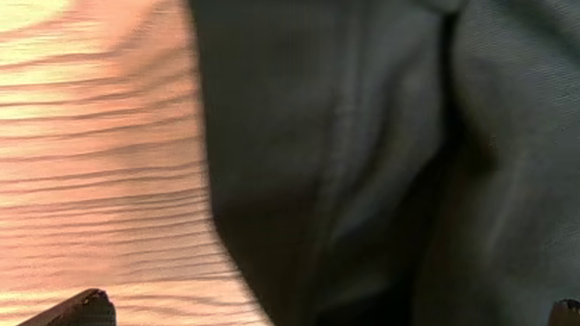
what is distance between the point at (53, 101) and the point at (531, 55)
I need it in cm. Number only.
18.4
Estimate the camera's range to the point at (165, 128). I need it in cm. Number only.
18.2
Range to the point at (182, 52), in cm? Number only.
17.3
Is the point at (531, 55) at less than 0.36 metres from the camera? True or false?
true
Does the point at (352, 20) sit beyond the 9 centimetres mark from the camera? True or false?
true
